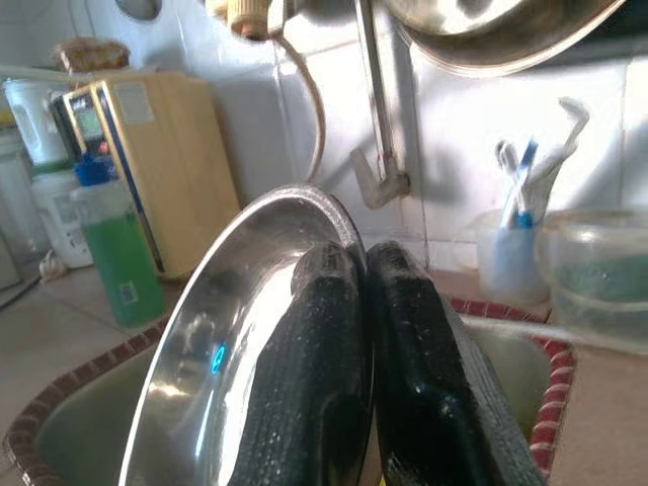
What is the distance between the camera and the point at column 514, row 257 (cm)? That's 37.5 cm.
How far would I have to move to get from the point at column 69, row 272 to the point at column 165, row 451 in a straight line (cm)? Estimated: 71.6 cm.
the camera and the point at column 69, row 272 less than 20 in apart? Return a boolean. false
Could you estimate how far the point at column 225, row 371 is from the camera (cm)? Looks like 20.4 cm.
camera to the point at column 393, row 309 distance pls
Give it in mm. Maybe 70 mm.
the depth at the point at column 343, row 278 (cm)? 7.6 cm or so.
